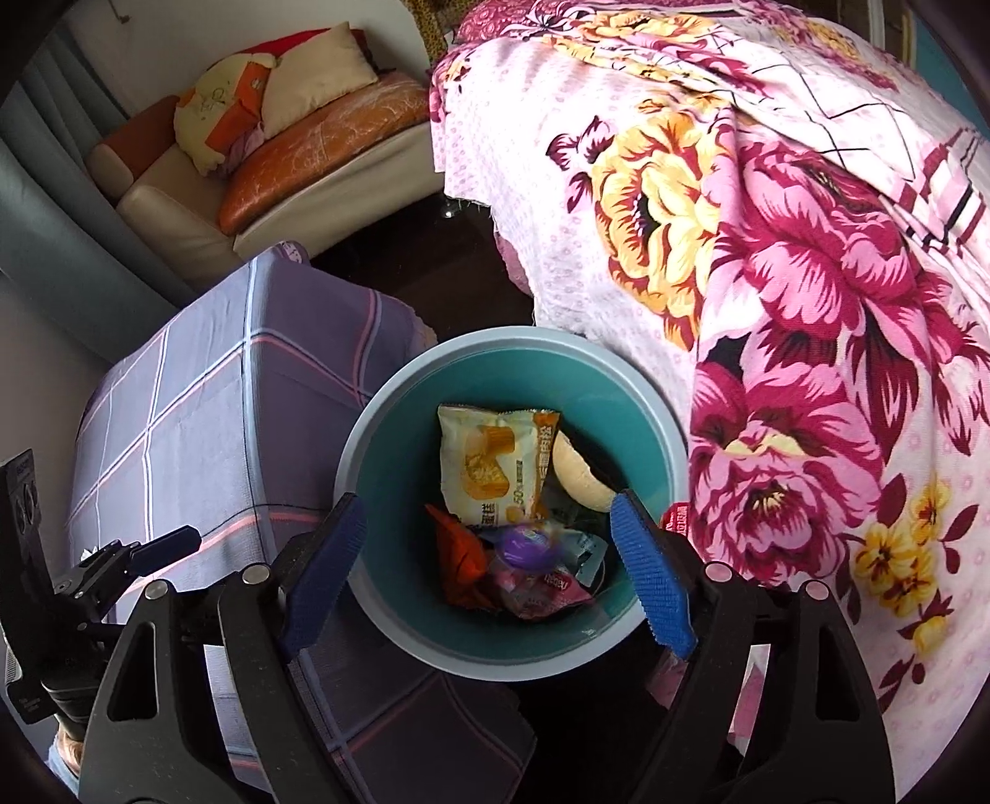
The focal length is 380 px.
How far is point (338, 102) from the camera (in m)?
0.83
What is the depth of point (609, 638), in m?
0.17
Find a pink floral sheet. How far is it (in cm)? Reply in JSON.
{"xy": [730, 193], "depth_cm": 11.9}
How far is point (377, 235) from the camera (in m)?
1.11
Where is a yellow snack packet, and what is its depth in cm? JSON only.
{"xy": [493, 456], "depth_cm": 32.7}
